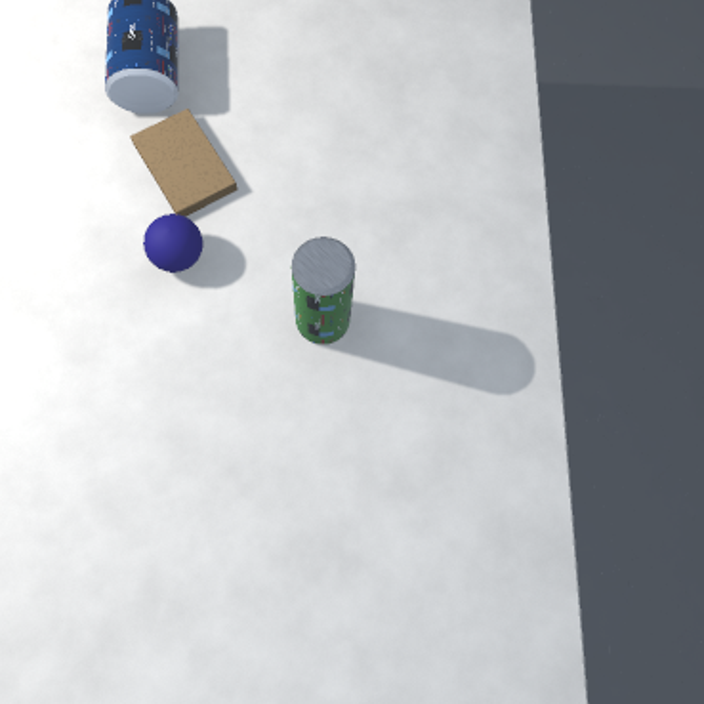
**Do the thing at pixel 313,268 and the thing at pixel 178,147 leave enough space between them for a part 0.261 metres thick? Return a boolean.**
False

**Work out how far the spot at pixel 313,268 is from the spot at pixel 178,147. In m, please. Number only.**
0.265

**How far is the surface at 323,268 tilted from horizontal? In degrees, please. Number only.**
0

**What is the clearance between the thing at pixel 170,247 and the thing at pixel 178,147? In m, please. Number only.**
0.014

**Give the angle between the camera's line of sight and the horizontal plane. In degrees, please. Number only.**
72

